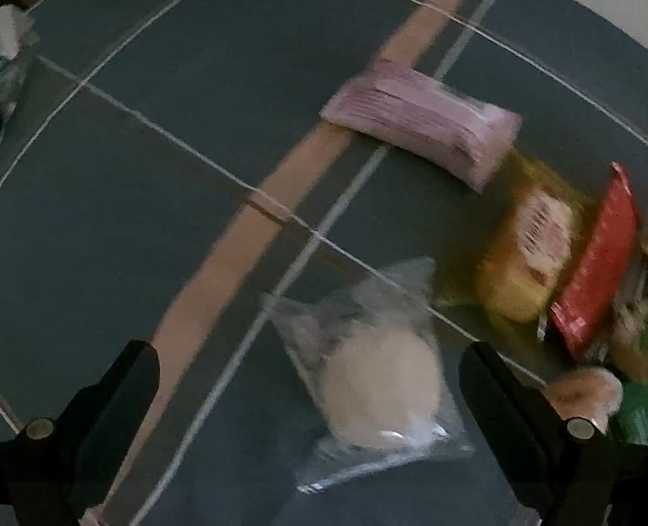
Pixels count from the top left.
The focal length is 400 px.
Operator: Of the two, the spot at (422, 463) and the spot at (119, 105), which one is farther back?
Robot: The spot at (119, 105).
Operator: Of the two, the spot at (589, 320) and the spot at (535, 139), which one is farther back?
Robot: The spot at (535, 139).
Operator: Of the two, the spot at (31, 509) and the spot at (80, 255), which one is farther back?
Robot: The spot at (80, 255).
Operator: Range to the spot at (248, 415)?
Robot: 7.6 in.
